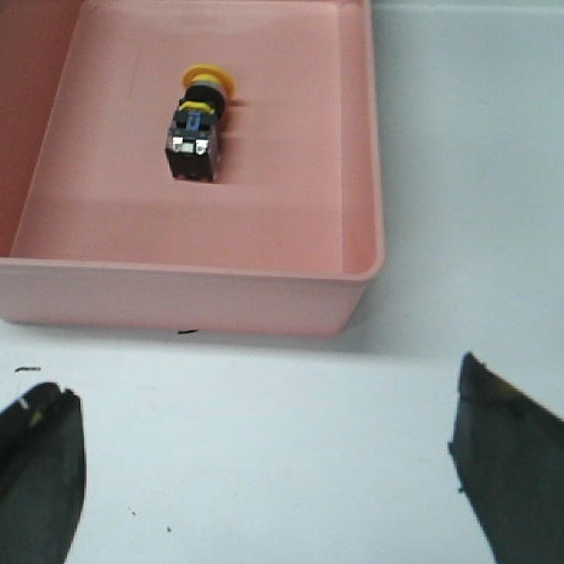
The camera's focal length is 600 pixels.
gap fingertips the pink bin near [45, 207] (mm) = 334
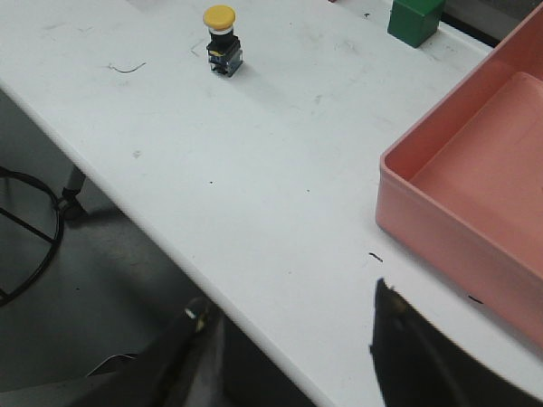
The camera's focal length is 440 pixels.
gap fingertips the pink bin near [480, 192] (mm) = 408
